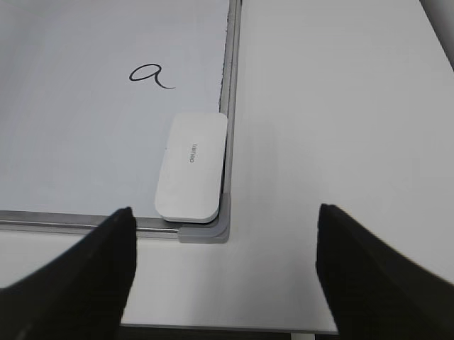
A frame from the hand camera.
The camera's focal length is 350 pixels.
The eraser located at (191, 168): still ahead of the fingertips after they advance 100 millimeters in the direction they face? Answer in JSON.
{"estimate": true}
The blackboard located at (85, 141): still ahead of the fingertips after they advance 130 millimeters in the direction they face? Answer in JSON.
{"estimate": true}
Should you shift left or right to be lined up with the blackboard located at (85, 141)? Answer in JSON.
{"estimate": "left"}
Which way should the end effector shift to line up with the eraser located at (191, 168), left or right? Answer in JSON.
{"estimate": "left"}
